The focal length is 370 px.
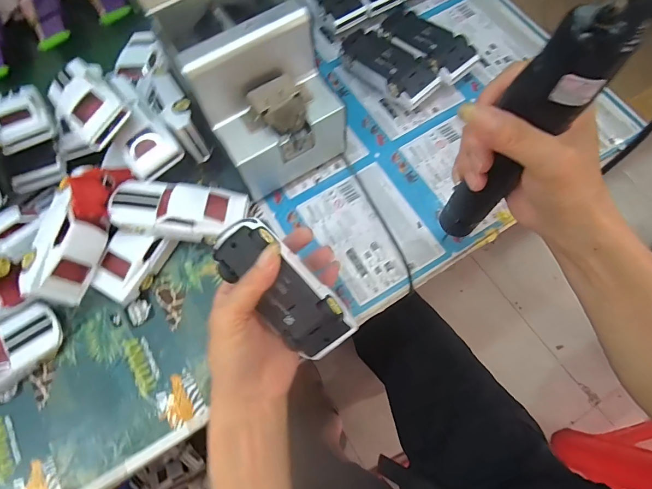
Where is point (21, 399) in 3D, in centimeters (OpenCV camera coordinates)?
(-29.8, 15.2, 36.6)

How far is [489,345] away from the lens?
113.1 cm

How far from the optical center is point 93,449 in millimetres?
349

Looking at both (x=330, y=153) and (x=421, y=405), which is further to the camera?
(x=421, y=405)

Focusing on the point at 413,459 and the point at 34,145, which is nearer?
the point at 34,145

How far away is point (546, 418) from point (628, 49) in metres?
1.121

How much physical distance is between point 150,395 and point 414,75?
17.54 inches

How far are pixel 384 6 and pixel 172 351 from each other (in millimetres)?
497

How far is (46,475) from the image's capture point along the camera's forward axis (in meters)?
0.342

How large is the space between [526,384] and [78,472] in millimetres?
1104

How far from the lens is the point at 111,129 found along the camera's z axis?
363mm

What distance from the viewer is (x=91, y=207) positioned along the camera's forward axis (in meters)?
0.361

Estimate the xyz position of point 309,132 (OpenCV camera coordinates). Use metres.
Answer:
(-0.016, -0.113, 0.378)

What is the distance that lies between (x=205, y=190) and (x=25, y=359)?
0.235 m

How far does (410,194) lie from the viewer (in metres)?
0.426

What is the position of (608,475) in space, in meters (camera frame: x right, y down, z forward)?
(0.598, 0.490, 0.791)

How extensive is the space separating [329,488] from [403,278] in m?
0.308

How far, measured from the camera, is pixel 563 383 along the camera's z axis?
40.43 inches

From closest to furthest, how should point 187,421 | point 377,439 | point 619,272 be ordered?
point 619,272 < point 187,421 < point 377,439

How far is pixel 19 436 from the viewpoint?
0.355 meters

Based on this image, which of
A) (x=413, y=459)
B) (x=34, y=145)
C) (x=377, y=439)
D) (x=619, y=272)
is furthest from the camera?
(x=377, y=439)

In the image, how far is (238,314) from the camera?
0.270 m

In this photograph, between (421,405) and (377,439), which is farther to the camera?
(377,439)
